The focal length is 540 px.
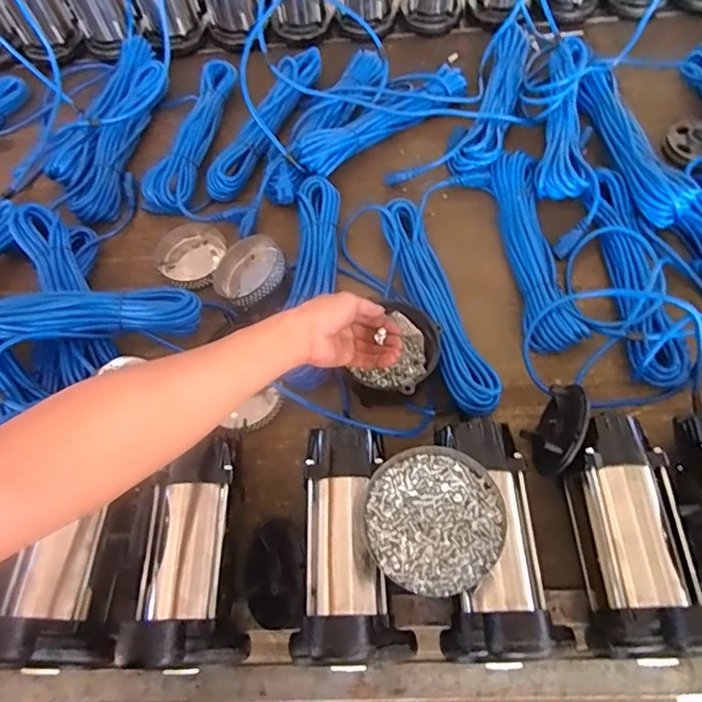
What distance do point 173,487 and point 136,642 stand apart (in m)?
0.167

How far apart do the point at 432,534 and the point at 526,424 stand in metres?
0.230

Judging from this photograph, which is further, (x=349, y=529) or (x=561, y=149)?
(x=561, y=149)

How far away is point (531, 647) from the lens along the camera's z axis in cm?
42.3

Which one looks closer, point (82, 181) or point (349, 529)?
point (349, 529)

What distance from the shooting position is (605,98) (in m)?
0.883

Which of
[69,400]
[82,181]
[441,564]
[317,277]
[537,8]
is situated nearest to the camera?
[69,400]

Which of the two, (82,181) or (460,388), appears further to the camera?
(82,181)

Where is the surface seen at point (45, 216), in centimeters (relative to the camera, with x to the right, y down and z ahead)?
(-45.0, -19.7, 79.1)

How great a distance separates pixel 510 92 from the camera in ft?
3.087

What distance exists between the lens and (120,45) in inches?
41.83

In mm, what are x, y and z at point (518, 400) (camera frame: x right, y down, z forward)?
(220, 65, 704)

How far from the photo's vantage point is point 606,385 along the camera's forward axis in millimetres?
699

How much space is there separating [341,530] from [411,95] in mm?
743

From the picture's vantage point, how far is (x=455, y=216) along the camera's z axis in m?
0.863

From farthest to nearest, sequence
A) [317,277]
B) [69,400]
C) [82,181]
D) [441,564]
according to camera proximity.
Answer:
[82,181] > [317,277] > [441,564] > [69,400]

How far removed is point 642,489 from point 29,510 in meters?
0.540

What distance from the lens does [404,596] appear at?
0.597 m

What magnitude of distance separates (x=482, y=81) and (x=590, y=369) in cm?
56.6

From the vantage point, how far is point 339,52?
43.11 inches

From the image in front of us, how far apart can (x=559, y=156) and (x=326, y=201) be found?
0.364m

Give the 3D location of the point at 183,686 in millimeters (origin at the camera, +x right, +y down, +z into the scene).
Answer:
(-177, 356, 569)

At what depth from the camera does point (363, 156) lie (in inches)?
36.92
